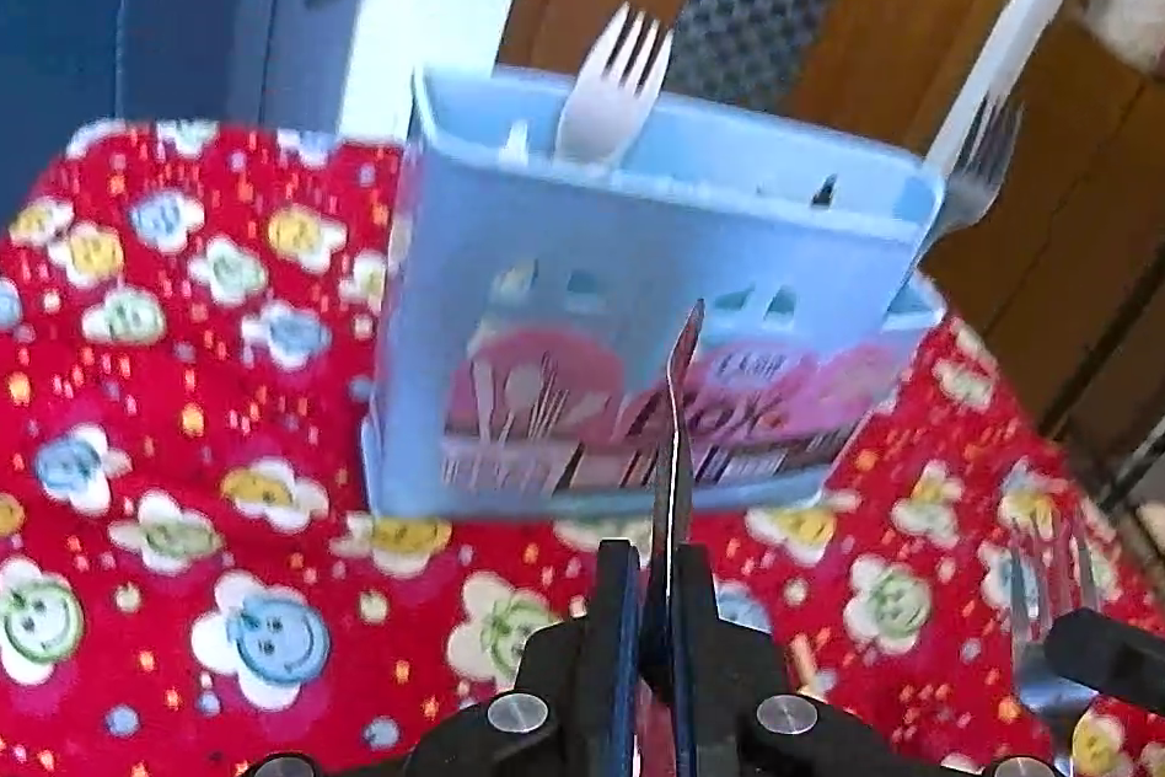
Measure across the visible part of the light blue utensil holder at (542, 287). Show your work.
True span ≈ 14.1 cm
Opposite edges: (634, 511), (691, 100)
Apparent span = sqrt((691 - 634)^2 + (511 - 100)^2) = 415 px
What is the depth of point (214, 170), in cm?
34.1
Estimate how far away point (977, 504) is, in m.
0.34
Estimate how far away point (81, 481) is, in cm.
20.1
